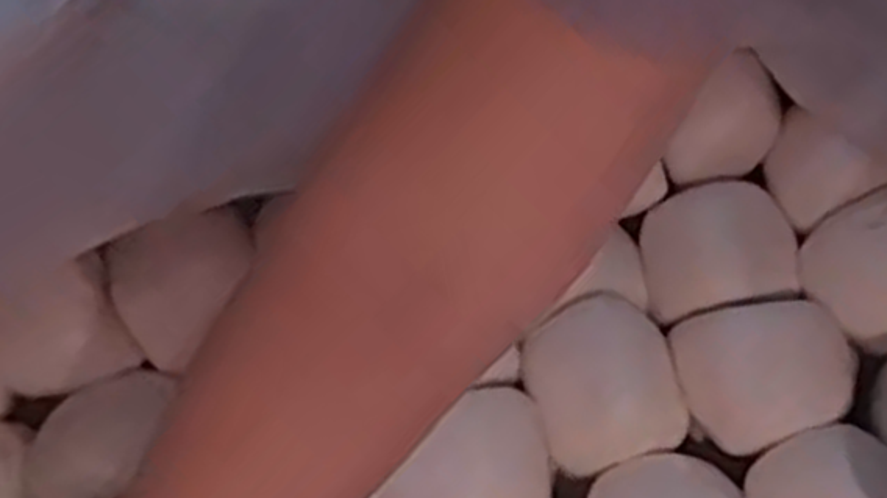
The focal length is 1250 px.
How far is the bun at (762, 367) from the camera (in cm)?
63.1
